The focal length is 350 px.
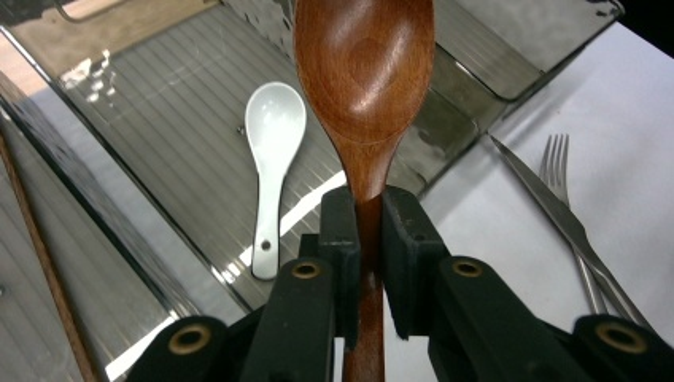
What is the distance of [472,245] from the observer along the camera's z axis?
247 millimetres

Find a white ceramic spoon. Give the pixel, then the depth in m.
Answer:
[272,136], 0.240 m

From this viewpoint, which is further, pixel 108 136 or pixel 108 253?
pixel 108 136

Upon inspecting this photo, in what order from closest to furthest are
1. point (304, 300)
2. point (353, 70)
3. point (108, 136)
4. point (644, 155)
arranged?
point (304, 300) < point (353, 70) < point (108, 136) < point (644, 155)

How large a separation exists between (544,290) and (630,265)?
0.077 meters

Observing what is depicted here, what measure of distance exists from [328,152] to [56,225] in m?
0.184

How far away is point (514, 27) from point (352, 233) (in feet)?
1.093

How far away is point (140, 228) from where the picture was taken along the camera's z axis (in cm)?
22.3

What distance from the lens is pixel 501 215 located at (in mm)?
259

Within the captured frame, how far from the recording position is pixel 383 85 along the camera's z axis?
8.5 centimetres

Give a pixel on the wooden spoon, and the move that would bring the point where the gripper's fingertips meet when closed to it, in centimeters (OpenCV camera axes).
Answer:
(366, 72), offset (-0.2, -3.6, -3.0)

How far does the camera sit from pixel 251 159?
0.822 feet

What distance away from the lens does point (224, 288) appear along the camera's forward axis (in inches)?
8.45

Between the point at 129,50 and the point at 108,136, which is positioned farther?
the point at 129,50

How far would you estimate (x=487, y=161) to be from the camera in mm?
277

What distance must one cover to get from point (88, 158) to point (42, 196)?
0.117 feet

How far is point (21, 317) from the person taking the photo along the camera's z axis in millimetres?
195

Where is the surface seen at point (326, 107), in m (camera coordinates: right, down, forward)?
(-0.003, -0.020, 0.084)

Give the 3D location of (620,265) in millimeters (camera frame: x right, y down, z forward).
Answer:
(211, 55, 254)
